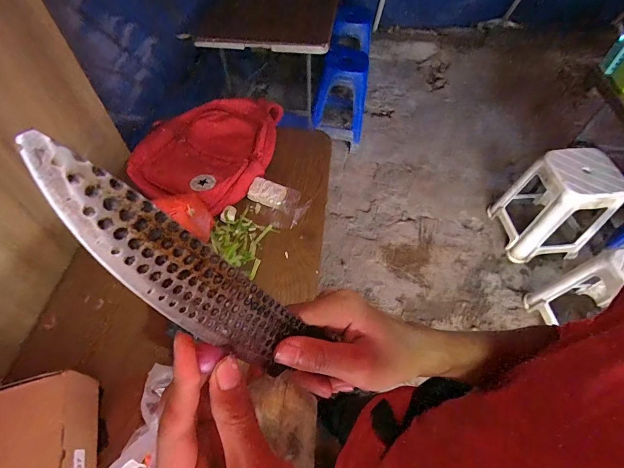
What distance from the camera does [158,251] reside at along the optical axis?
131mm

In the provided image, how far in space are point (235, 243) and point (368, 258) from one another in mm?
982

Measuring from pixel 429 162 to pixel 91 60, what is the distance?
1843 mm

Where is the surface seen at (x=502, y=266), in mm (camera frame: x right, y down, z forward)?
(974, 167, 1750)

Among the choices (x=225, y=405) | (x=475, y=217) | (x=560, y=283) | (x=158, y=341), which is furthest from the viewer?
(x=475, y=217)

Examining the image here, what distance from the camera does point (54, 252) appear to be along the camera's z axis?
93.3cm

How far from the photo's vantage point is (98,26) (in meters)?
1.101

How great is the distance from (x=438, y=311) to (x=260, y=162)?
3.617ft

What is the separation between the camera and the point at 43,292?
2.906 feet

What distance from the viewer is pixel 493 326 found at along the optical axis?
61.48 inches

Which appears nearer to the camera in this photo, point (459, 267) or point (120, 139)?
point (120, 139)

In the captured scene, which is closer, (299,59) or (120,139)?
(120,139)

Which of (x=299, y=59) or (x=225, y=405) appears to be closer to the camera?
(x=225, y=405)

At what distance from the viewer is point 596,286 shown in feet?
5.187

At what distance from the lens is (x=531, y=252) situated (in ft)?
5.562

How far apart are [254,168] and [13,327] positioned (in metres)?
0.694

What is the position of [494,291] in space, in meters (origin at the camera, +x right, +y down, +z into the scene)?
(0.895, 0.283, 1.679)

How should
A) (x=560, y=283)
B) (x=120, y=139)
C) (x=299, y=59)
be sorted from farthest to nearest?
(x=299, y=59) > (x=560, y=283) > (x=120, y=139)

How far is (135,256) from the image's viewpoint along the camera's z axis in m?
0.126

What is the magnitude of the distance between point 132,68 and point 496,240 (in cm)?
188.5

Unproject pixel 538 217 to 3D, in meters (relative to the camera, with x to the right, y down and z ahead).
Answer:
(1.046, -0.075, 1.585)

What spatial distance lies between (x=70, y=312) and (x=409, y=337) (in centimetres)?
78.3

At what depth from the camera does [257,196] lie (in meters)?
0.952
